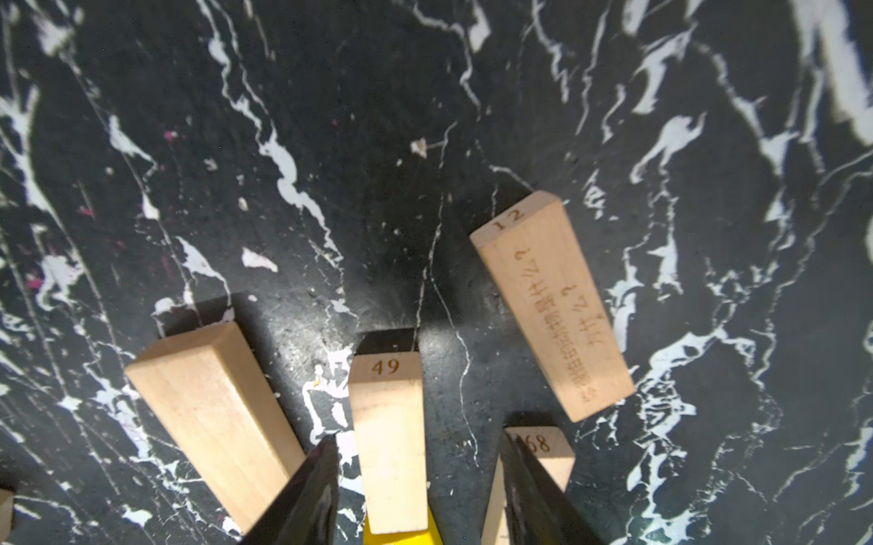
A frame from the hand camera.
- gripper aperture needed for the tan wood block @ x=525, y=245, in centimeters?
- 2.5 cm
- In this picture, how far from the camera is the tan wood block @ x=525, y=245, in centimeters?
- 8.5 cm
